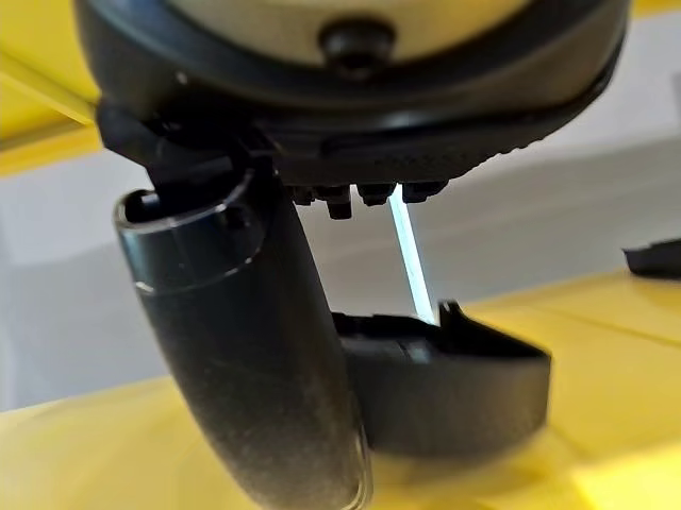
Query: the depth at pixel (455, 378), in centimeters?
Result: Approx. 11.4 cm.
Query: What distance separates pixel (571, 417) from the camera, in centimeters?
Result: Approx. 15.0 cm.
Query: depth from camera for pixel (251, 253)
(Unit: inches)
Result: Approx. 2.3 in.
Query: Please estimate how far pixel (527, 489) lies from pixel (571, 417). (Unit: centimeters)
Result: Approx. 5.3 cm.
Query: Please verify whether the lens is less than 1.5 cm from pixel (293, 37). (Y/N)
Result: N.
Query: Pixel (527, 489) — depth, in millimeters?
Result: Approx. 117 mm.
